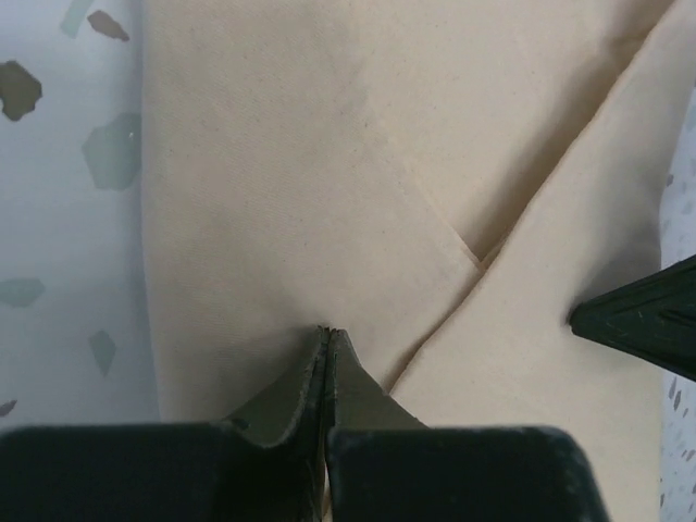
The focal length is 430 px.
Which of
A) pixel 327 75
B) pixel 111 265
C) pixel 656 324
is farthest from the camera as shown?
pixel 656 324

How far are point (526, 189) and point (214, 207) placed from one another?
128 mm

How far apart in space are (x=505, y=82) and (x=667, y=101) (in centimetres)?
9.0

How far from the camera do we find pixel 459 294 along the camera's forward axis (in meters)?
0.168

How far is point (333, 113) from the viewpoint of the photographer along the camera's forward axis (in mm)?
135

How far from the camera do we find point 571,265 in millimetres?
191

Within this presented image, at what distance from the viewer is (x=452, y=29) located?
0.503ft

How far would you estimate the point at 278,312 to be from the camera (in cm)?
13.6

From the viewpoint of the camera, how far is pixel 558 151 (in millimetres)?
184

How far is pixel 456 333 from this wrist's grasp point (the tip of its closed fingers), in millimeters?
53

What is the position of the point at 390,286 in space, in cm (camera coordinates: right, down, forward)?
(1.3, 0.8, 15.3)

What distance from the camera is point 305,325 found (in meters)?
0.142

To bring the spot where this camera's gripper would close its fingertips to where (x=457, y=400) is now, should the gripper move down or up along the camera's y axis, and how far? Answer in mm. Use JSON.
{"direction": "down", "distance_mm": 33}

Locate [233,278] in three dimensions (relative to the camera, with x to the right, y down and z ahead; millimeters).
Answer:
(-36, 4, 127)

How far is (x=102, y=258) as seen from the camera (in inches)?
4.30

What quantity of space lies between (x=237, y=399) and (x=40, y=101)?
97 millimetres

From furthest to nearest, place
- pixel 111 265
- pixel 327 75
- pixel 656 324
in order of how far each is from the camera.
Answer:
pixel 656 324
pixel 327 75
pixel 111 265

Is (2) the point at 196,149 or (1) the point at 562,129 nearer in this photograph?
(2) the point at 196,149

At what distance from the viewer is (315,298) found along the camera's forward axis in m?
0.141

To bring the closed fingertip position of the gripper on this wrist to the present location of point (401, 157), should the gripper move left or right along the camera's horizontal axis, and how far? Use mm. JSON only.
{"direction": "right", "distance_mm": 25}

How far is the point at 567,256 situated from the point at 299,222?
0.125m

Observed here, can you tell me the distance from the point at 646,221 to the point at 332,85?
0.173 meters

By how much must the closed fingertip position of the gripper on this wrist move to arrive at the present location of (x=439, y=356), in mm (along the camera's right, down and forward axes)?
(42, 12, 21)

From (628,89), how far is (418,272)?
12.8 cm

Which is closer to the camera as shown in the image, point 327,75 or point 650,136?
point 327,75

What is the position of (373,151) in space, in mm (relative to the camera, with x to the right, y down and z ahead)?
(6, -38, 143)

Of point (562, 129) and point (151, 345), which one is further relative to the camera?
point (562, 129)
